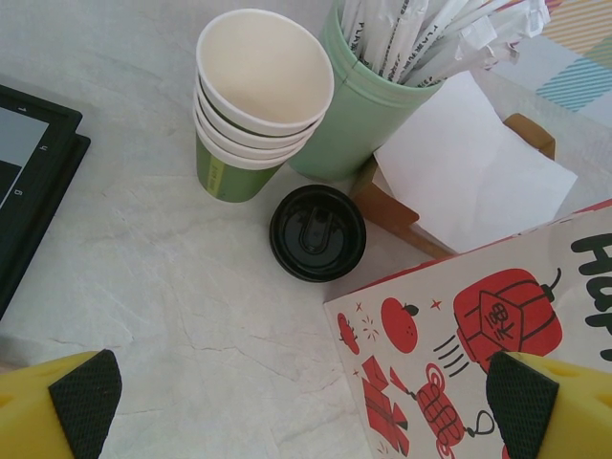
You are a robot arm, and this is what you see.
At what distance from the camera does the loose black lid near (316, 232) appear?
361 millimetres.
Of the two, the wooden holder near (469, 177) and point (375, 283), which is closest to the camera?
Point (375, 283).
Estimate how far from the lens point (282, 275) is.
355 millimetres.
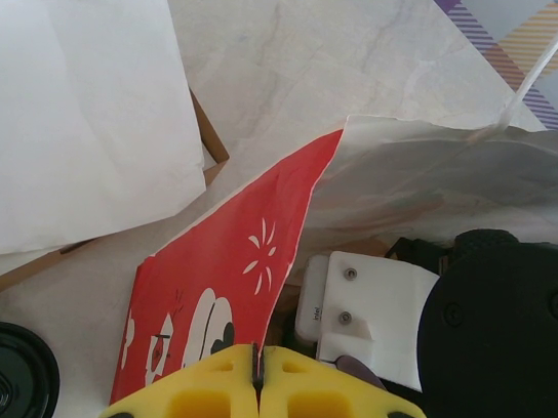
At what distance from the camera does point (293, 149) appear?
420 millimetres.
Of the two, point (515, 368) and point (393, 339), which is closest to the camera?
Point (515, 368).
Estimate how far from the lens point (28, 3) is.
302 millimetres.
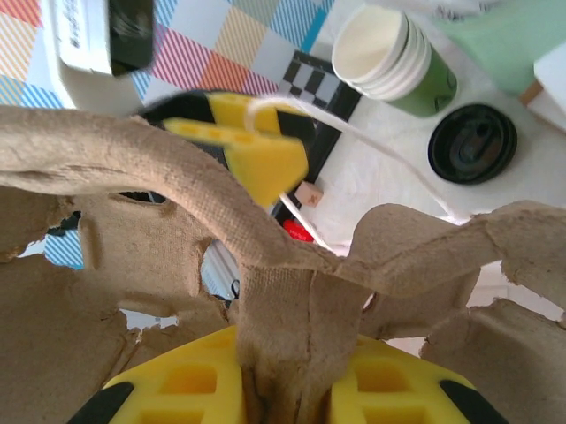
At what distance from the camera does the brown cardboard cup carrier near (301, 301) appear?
65 millimetres.
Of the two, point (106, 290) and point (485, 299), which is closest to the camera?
Point (106, 290).
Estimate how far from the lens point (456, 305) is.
106 millimetres.
